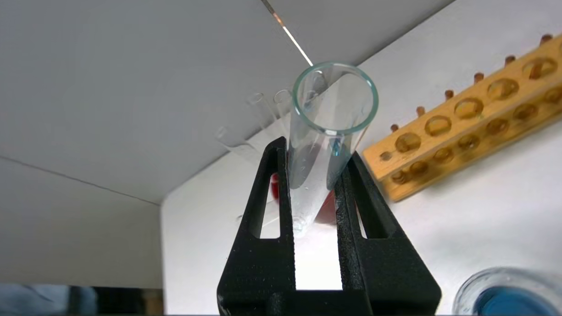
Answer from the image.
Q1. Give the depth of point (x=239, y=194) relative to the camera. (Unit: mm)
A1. 490 millimetres

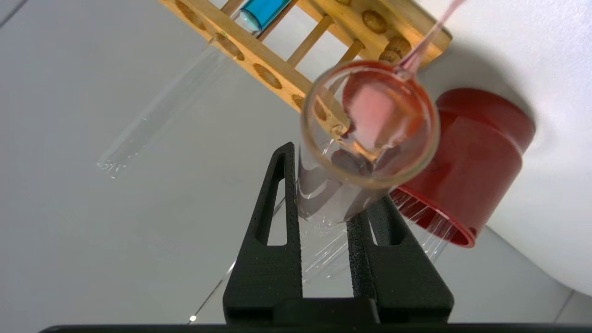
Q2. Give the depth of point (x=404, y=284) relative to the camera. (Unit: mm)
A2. 71 millimetres

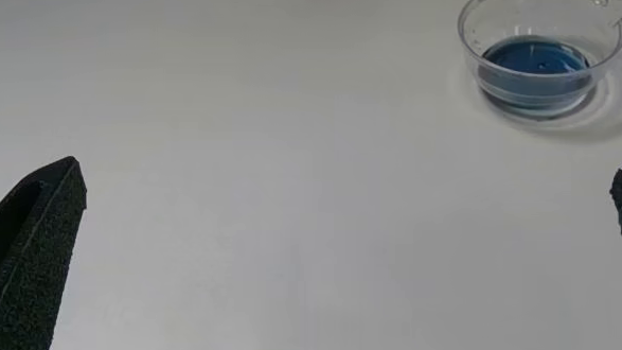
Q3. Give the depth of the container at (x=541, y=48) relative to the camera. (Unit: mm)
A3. 416 millimetres

